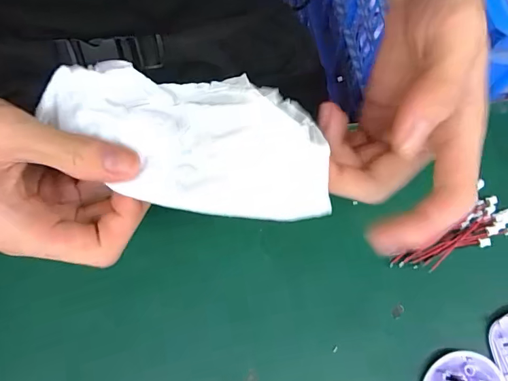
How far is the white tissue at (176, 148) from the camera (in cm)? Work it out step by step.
Edges: (38, 118), (331, 152)
True size ~ 14.6 cm
Size in the image = sqrt((331 - 38)**2 + (152 - 118)**2) = 295 px
Focal length ~ 400 px
Distance from the camera = focal length * true size / size in the image = 400 * 14.6 / 295 = 19.8 cm
